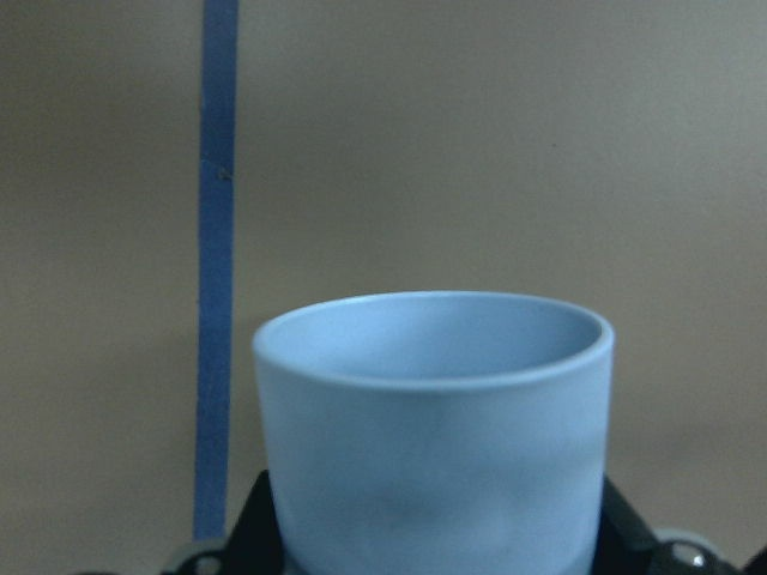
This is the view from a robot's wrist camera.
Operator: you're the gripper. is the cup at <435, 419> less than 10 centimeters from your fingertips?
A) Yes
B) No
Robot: A
